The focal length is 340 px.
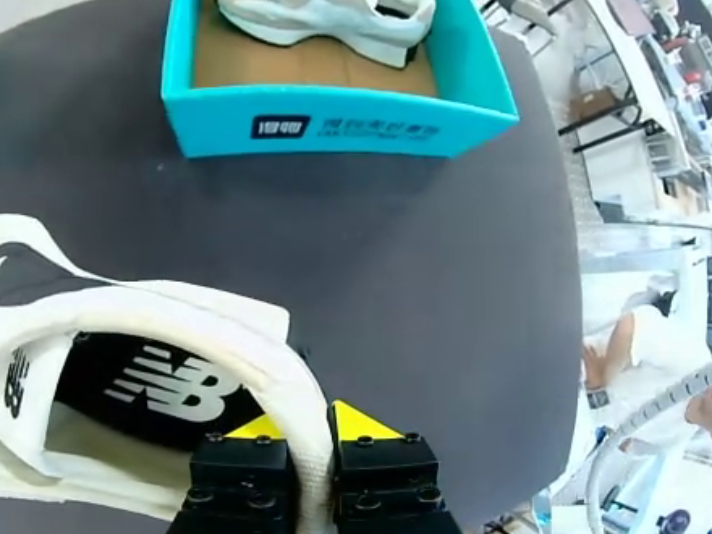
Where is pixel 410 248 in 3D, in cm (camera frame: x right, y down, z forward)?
(7.0, -2.4, 43.6)

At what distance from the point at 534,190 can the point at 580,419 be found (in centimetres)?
77.9

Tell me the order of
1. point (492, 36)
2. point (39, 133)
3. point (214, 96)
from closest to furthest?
point (214, 96) → point (39, 133) → point (492, 36)

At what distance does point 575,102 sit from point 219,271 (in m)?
2.544

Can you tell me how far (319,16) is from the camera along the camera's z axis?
0.332 metres

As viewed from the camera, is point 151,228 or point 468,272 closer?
point 151,228

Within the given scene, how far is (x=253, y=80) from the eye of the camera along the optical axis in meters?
0.371

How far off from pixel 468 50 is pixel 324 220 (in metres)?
0.314

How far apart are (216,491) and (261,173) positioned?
0.360 meters

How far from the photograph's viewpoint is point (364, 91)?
0.887 feet

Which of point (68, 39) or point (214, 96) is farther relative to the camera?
point (68, 39)

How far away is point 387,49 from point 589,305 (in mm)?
1738

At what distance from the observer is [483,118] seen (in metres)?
0.333

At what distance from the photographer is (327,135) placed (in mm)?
351

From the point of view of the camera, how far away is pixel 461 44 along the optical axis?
391 millimetres

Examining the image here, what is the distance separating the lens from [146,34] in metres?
0.326

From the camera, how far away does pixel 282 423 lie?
8.4 cm

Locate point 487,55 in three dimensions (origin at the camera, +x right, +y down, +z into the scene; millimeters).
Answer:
(177, -269, 355)

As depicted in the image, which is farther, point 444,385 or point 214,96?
point 444,385

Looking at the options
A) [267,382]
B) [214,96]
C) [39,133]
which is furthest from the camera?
[39,133]

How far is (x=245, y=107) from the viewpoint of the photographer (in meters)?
0.262

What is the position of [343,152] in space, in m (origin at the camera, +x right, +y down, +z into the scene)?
(-0.013, -0.143, 0.412)

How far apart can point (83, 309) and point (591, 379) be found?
47.13 inches
